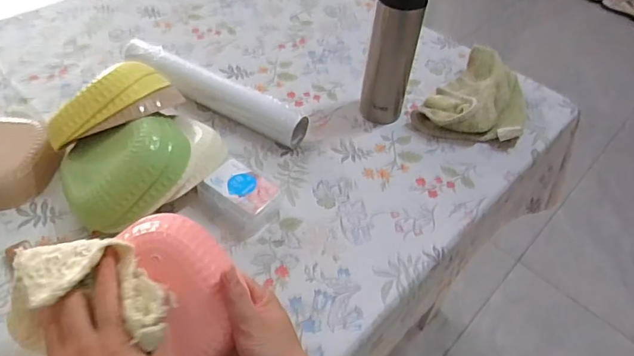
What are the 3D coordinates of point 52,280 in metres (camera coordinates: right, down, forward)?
(-0.197, 0.076, 0.359)

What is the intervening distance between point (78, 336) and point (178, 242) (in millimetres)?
95

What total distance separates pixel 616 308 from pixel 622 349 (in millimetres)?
125

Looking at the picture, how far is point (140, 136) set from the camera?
0.504 meters

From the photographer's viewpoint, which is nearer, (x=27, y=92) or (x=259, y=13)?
(x=27, y=92)

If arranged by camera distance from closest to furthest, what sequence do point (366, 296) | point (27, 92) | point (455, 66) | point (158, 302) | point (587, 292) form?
point (158, 302) < point (366, 296) < point (27, 92) < point (455, 66) < point (587, 292)

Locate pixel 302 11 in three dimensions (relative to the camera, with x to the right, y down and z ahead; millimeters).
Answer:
(-28, -323, 906)

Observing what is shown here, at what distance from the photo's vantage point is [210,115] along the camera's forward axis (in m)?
0.678

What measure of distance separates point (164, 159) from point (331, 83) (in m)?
0.339

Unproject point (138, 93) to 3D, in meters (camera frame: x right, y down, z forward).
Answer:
(-0.199, -0.094, 0.526)

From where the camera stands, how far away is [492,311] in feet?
4.216

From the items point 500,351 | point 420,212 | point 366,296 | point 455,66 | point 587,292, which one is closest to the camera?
point 366,296

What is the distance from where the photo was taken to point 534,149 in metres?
0.679

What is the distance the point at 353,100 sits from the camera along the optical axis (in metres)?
0.726

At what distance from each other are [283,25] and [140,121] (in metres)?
0.431

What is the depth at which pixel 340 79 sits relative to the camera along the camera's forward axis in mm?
765

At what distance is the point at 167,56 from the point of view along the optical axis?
2.255ft

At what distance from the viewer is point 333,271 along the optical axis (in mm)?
522

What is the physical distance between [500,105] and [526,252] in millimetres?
912

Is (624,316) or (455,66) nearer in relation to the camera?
(455,66)

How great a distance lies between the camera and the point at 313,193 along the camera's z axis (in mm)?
593

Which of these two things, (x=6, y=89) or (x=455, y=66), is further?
(x=455, y=66)

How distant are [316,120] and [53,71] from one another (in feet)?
1.343
